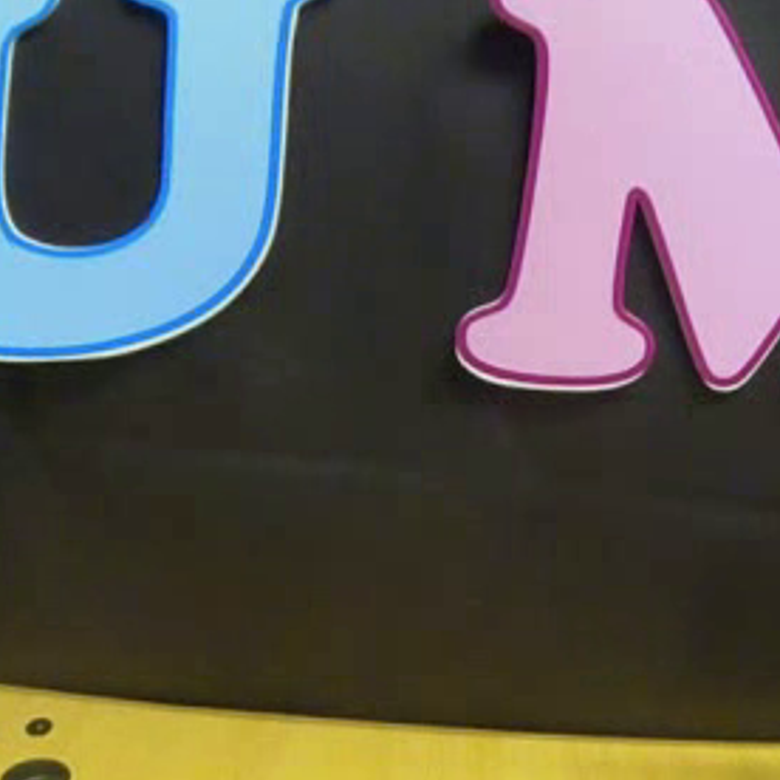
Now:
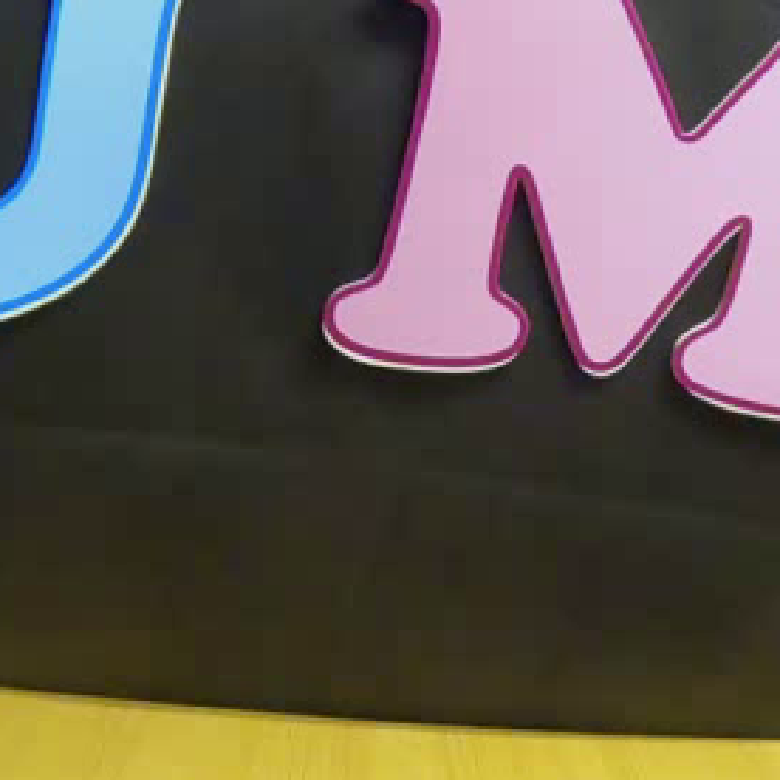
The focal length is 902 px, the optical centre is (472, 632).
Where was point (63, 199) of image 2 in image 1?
[197, 228]
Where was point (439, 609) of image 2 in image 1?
[573, 621]
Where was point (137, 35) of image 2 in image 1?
[254, 67]
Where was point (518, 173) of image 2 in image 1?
[635, 195]
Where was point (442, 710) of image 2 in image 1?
[576, 720]
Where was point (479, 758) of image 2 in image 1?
[612, 767]
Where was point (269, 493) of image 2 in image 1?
[407, 510]
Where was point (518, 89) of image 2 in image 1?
[629, 112]
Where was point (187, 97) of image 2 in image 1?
[309, 127]
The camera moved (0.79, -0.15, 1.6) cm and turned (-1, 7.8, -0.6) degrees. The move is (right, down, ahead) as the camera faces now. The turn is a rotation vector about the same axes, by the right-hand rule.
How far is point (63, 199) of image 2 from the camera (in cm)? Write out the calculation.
Same point in image 1: (197, 228)
Lens distortion: too large to triangulate
Depth by eye ≈ 39.4 cm
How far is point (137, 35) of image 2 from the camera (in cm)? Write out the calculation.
Same point in image 1: (254, 67)
Lens distortion: too large to triangulate
Depth by eye ≈ 34.6 cm
